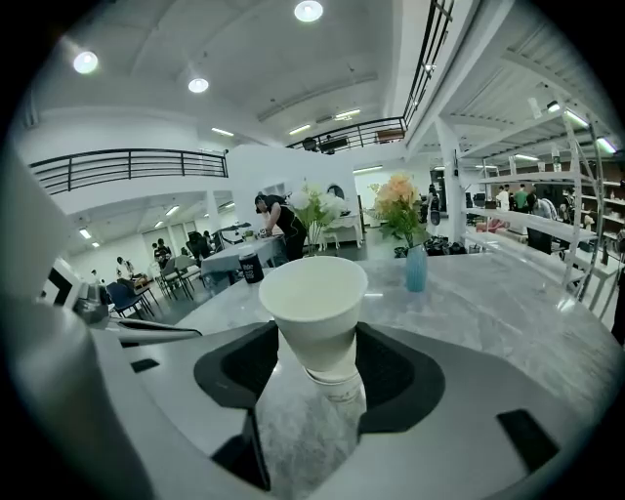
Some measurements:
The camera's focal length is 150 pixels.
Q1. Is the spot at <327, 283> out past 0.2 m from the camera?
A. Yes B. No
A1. B.

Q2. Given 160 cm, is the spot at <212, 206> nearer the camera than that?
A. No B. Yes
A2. A.

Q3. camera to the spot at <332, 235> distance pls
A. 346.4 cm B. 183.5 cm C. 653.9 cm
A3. A.

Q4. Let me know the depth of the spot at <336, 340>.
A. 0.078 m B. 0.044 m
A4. A.

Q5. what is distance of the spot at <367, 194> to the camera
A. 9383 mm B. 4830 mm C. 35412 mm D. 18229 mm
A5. B.

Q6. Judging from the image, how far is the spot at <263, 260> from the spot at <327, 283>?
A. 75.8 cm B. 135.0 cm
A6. B.

